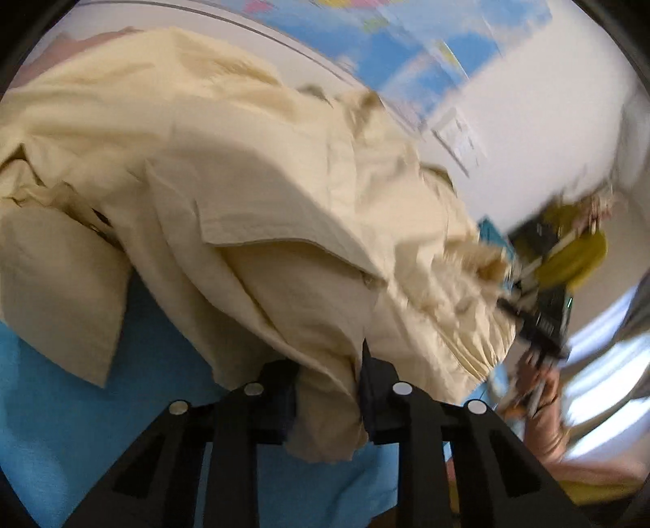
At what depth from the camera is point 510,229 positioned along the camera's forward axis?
1.099m

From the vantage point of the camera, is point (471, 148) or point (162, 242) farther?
point (471, 148)

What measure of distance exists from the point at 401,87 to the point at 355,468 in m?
0.585

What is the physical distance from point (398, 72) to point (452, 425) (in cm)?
53.5

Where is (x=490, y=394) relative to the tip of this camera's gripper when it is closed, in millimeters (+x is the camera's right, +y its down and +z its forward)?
(324, 191, 236)

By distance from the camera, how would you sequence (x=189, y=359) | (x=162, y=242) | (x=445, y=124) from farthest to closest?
1. (x=445, y=124)
2. (x=189, y=359)
3. (x=162, y=242)

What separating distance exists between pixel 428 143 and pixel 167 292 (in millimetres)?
639

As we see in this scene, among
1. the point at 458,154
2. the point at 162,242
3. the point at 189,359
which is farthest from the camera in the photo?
the point at 458,154

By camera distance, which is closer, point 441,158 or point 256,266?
point 256,266

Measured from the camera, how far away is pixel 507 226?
1056 millimetres

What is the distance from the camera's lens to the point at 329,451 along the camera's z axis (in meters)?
0.082

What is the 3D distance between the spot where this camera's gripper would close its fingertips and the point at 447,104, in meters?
0.594

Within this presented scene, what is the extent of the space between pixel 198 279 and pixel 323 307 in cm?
4.6

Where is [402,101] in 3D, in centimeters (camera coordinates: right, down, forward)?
(16.2, -36.8, 40.4)

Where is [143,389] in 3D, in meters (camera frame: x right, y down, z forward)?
(-0.091, 0.056, 0.091)

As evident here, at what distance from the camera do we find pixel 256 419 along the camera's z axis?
0.063 meters

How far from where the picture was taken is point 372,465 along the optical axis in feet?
0.479

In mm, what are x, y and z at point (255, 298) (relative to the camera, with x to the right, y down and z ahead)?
(-25, 7, 87)

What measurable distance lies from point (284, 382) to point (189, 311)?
1.88 inches

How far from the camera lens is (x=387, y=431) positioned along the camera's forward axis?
0.202 feet

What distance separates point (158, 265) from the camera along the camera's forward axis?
8.6 centimetres

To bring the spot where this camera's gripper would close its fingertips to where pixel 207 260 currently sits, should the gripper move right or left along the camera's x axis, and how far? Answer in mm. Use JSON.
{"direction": "left", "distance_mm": 42}

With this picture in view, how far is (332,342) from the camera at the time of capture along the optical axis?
0.280 feet

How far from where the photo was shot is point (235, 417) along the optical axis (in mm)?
60

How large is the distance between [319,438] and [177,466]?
0.057 m

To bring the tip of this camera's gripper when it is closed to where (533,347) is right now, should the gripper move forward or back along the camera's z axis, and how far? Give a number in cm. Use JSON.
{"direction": "forward", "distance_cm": 15.5}
